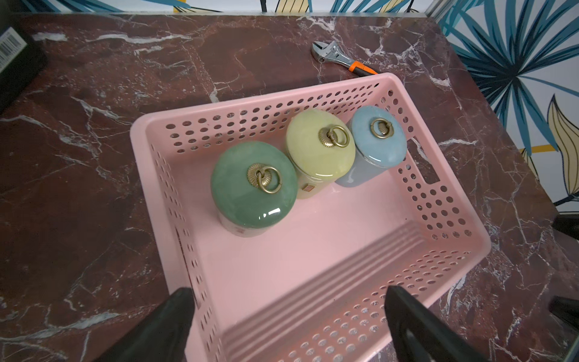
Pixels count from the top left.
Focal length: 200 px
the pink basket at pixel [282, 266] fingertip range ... 6 in
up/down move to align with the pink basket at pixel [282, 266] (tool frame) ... 5 in down
